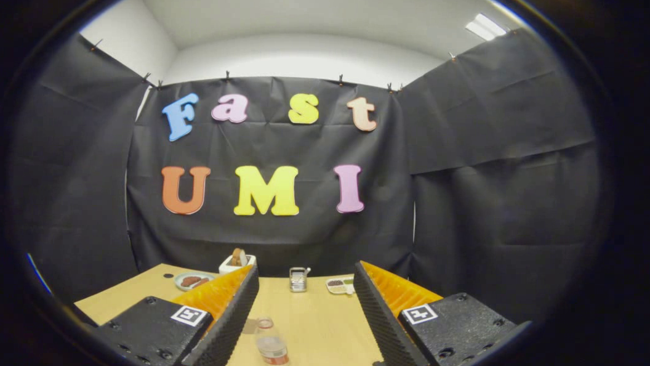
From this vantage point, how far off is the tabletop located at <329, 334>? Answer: 16.8 inches
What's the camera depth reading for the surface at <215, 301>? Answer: 3.3 inches
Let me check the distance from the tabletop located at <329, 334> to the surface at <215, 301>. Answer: 21.8 inches
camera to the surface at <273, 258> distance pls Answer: 37.8 inches
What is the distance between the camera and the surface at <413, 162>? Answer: 46.4 inches
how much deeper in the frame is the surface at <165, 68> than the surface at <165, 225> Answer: 12.0 inches
